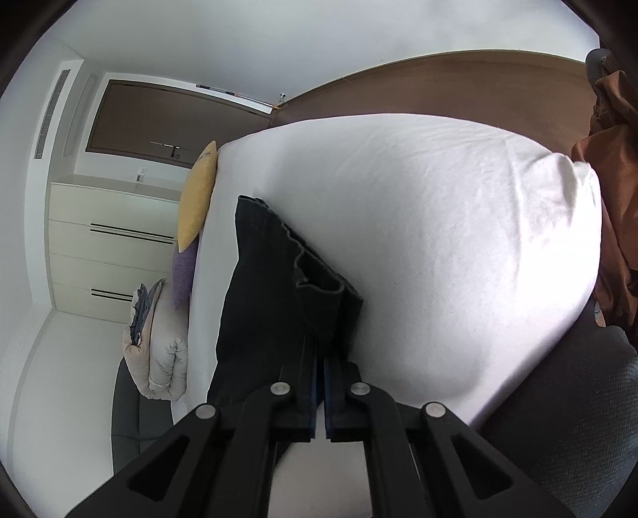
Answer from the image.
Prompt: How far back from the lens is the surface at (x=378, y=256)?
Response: The z-distance from the camera to the surface at (x=378, y=256) is 4.9 inches.

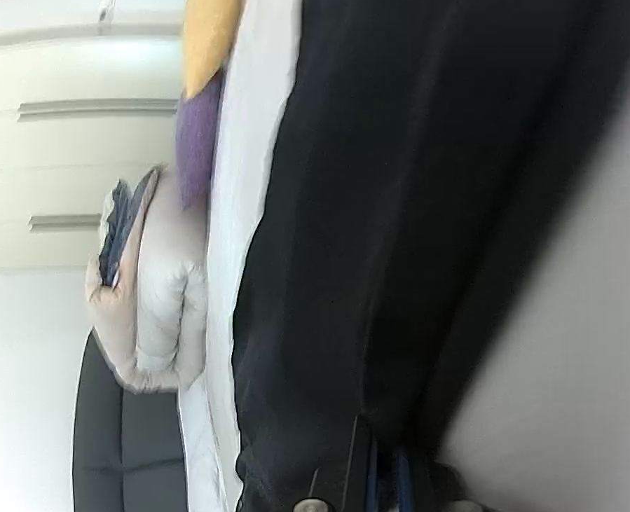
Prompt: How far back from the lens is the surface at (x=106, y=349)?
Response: The z-distance from the camera to the surface at (x=106, y=349) is 57.5 inches.

